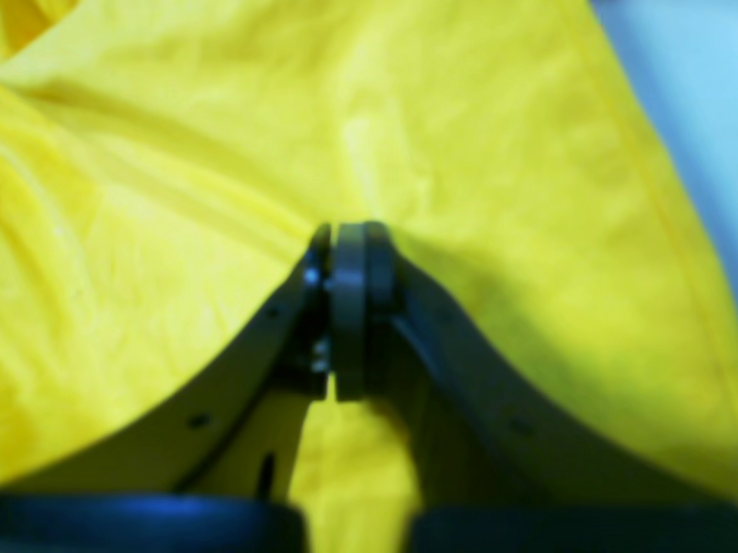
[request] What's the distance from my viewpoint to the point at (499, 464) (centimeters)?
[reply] 5.4 centimeters
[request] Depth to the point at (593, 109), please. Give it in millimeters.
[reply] 127 millimeters
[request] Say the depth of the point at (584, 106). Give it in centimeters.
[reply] 12.8 centimeters
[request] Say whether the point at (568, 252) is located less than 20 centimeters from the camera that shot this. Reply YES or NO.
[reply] YES
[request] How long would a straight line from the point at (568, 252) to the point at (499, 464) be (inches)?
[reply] 3.6 inches
